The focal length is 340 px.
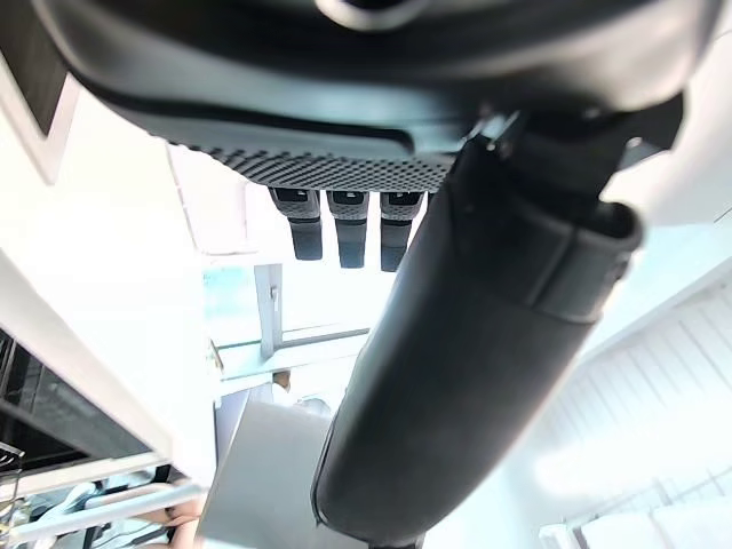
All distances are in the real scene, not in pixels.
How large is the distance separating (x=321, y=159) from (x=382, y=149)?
21mm

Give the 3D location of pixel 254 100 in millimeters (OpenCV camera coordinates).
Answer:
(-18, -26, 47)

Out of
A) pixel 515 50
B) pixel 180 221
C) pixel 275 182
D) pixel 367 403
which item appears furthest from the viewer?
pixel 180 221

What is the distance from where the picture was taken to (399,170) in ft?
0.264

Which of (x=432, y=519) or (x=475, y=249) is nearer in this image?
(x=475, y=249)

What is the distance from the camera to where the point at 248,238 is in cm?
98.3

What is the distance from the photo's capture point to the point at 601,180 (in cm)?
4.7

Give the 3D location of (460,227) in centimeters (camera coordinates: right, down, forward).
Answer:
(1.1, -0.9, 4.8)

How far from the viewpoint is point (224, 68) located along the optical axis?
0.042 metres

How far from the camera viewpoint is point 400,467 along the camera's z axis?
0.220 ft

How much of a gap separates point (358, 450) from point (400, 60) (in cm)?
6.6

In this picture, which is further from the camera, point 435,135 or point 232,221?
point 232,221

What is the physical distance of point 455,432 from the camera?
0.060 metres

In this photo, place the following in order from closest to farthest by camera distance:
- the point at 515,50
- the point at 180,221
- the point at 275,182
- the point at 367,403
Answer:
the point at 515,50 → the point at 367,403 → the point at 275,182 → the point at 180,221

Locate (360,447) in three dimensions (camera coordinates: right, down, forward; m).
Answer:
(-0.004, 0.032, 0.068)

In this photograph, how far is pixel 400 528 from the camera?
7.9 centimetres

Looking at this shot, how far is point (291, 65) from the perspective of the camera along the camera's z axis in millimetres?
41

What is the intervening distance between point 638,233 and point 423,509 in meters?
0.066

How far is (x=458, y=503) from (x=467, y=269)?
0.053 meters

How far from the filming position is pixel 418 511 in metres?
0.073

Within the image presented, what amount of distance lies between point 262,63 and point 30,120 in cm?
32.0

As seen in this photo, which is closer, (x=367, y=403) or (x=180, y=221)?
(x=367, y=403)
